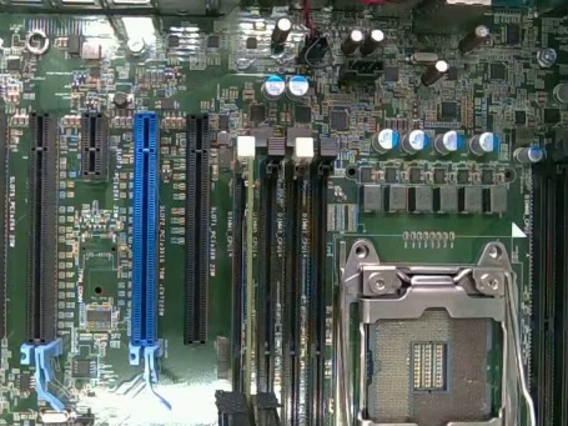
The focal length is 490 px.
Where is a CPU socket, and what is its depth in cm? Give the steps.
Pixel: (431, 384)
Edges: (338, 361), (524, 366)
Span in the image = √((524 - 338)² + (366 - 361)²) = 186 px
Physical span ≈ 7.8 cm
Distance = focal length · physical span / span in the image = 490 · 7.8 / 186 = 20.5 cm
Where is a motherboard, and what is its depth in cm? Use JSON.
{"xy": [147, 215], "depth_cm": 19.5}
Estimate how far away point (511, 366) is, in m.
0.202
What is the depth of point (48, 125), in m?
0.198
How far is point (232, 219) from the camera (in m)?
0.202
